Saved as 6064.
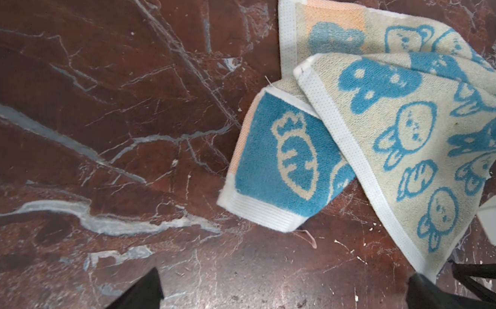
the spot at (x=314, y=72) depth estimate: 17.8 cm.
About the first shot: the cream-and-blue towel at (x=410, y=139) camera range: 21.0 cm.
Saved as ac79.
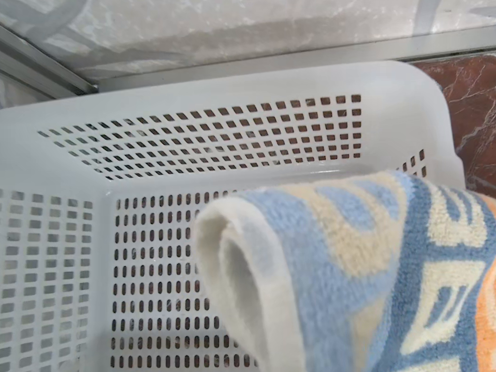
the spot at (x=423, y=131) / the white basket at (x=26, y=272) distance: 32.6 cm.
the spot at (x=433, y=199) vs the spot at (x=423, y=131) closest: The spot at (x=433, y=199).
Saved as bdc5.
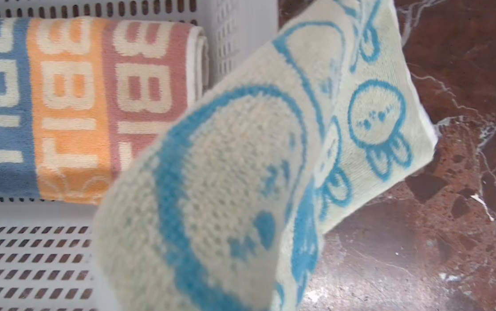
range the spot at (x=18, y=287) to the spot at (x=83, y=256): 4.1 cm.
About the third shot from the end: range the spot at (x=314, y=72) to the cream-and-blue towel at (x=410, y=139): 11.2 cm.
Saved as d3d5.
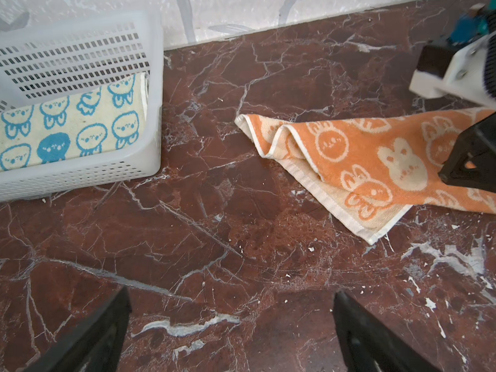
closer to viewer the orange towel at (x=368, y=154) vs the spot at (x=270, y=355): The spot at (x=270, y=355).
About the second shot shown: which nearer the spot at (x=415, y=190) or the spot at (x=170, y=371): The spot at (x=415, y=190).
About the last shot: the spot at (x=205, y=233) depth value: 27.7 cm.
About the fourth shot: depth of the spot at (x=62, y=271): 26.0 cm.
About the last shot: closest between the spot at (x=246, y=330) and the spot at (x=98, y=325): The spot at (x=98, y=325).
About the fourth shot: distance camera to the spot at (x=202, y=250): 26.8 cm.
